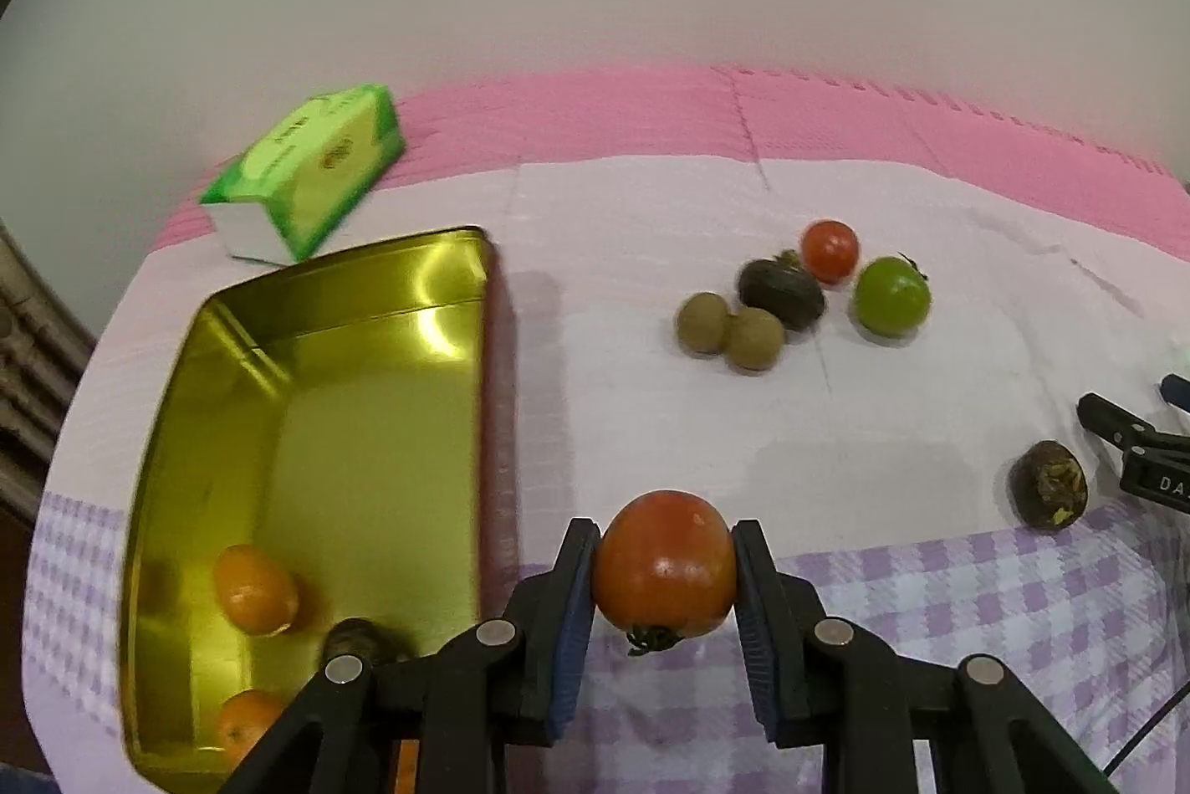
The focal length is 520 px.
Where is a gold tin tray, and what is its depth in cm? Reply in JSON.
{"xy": [336, 425], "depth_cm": 20.2}
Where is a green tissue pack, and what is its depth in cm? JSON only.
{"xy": [276, 202], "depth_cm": 22.2}
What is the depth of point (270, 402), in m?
0.21
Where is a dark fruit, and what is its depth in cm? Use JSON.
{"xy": [1047, 482], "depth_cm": 17.1}
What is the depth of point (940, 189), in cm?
29.1
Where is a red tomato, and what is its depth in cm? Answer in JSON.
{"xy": [661, 576], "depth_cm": 9.7}
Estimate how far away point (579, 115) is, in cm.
33.5
